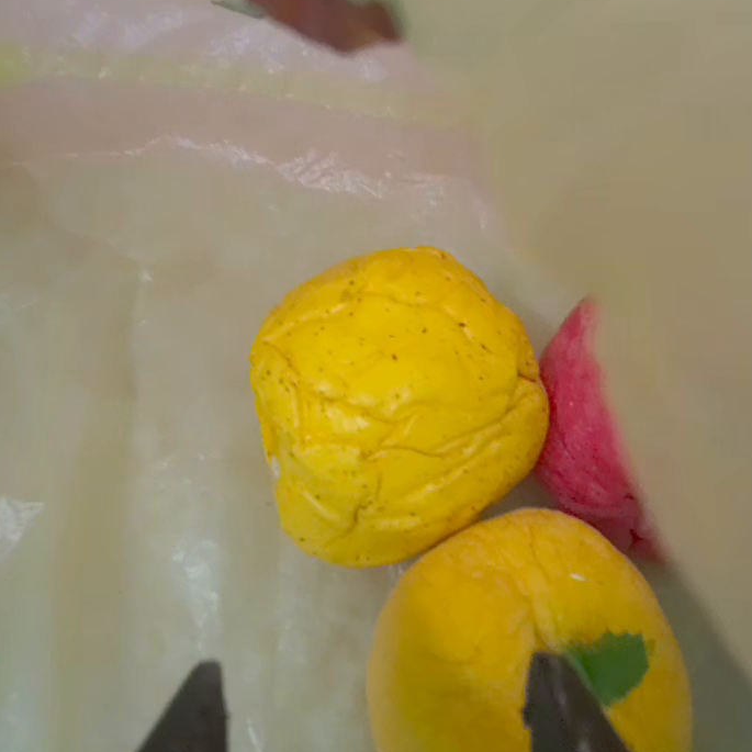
### To grasp the yellow fruit located at (390,360), what opening width is needed? (in centimetres)
6.4 cm

### Please tell me the depth of the yellow fruit located at (390,360) as seen from the camera. (in centimetres)
16.0 cm

